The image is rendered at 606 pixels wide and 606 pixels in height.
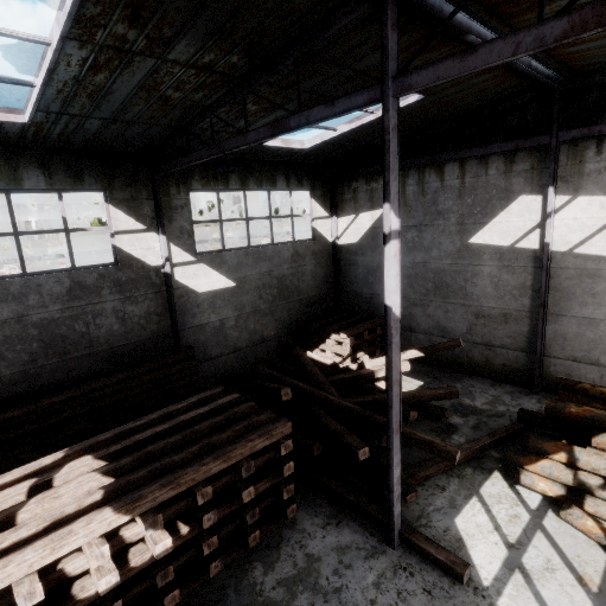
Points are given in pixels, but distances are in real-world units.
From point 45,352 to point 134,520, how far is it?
240 inches

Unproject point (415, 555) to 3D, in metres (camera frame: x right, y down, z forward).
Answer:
(1.89, 4.28, 6.56)

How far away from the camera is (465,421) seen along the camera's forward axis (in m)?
10.6

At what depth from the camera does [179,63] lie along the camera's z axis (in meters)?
6.29

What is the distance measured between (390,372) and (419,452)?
14.6 ft

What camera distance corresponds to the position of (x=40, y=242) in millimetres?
20781

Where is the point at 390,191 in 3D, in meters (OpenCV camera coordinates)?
(1.21, -1.56, 5.38)

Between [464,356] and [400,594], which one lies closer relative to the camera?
[400,594]

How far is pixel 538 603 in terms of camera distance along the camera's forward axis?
574 cm

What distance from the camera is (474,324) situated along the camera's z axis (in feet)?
42.9

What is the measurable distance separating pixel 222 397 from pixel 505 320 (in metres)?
9.28

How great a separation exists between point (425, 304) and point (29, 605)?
514 inches

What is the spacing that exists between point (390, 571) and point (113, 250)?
32.3 ft

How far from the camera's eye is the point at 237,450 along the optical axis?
20.7ft

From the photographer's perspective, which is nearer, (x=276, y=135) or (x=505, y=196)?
(x=276, y=135)

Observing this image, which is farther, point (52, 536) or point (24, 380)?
point (24, 380)

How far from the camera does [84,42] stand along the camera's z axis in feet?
17.4

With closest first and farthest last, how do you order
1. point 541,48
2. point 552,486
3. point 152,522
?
point 541,48 → point 152,522 → point 552,486

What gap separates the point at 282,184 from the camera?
47.1 feet

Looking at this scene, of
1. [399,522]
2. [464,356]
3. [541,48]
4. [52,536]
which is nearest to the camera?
[541,48]

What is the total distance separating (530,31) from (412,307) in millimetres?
11203

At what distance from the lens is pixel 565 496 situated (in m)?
7.38

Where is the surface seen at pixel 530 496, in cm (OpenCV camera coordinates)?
(451, 385, 782)
